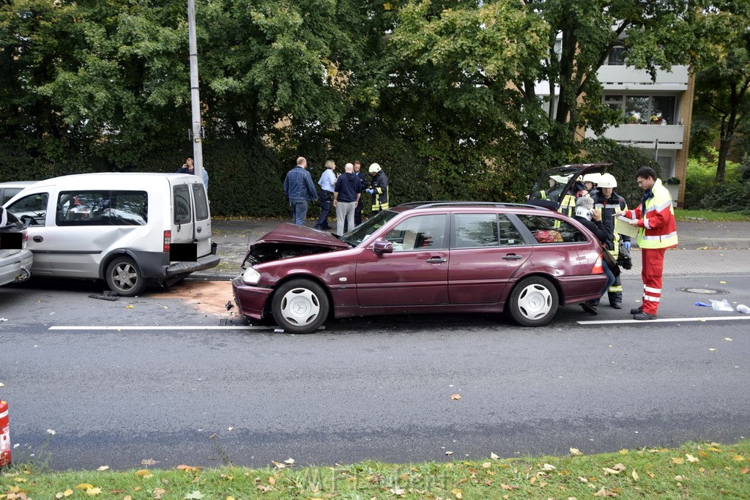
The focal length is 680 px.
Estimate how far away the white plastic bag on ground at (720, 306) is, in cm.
961.7
